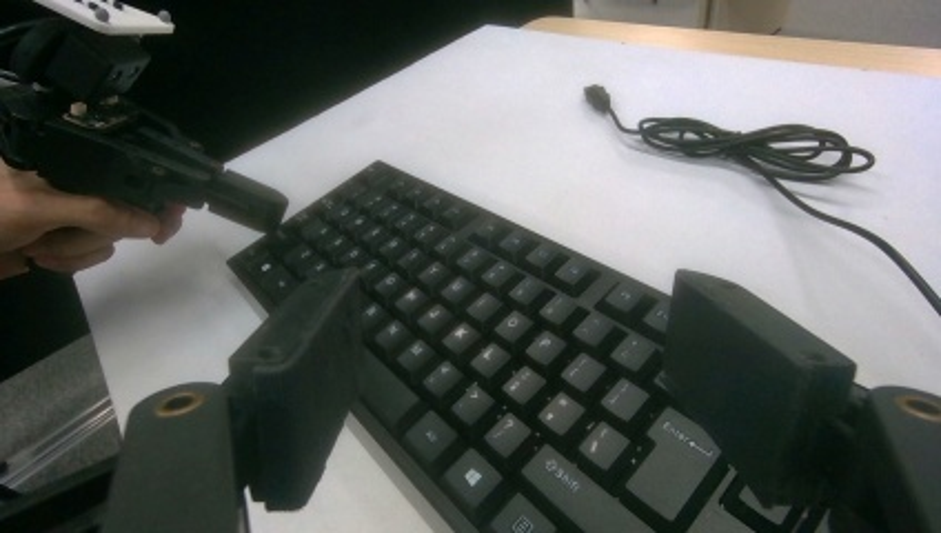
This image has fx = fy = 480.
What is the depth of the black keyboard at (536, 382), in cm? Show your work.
Real span ≈ 12.6 cm
Edges: (416, 484), (649, 288)
Span in pixels = √((649 − 416)² + (484 − 288)²) = 304 px
Depth = focal length × real span ÷ span in pixels = 480 × 12.6 ÷ 304 = 19.9 cm
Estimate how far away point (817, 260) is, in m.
0.229
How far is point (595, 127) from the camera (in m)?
0.361
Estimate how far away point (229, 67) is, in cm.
51.1
